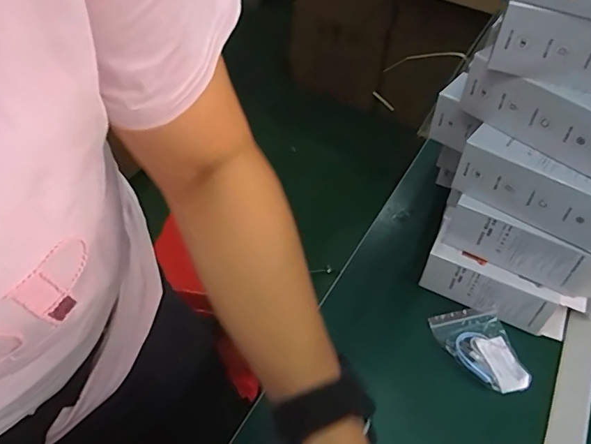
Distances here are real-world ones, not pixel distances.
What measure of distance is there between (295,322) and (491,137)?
374mm

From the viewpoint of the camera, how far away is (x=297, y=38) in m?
2.02

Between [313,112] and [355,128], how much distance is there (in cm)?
21.8

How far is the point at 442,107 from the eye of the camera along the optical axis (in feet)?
1.97

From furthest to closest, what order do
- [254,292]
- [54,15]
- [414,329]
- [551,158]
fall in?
[414,329] → [551,158] → [254,292] → [54,15]

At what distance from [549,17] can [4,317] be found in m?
0.49

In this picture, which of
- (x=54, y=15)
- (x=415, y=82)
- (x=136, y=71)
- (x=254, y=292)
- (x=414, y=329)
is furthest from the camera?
(x=415, y=82)

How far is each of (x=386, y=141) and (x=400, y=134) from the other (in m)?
0.07

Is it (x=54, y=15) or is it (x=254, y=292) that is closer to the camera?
(x=54, y=15)

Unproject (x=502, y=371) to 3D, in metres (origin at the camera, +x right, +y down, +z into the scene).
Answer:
(0.243, 0.176, 0.531)

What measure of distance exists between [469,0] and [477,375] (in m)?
1.38

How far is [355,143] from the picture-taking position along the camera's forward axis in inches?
79.96

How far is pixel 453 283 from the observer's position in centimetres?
60.0

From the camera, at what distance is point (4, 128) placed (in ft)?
0.55

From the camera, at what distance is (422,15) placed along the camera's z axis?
165.7 cm

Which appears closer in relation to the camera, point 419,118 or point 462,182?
point 462,182

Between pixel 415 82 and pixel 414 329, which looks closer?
pixel 414 329

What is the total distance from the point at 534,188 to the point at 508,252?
0.09 m

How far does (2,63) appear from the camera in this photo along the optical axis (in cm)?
16.0

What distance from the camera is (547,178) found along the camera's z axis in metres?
0.48

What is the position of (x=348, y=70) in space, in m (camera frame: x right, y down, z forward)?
(0.224, -0.639, 1.949)

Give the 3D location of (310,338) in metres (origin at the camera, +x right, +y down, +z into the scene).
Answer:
(0.010, 0.076, 0.302)

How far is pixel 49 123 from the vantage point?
0.18m
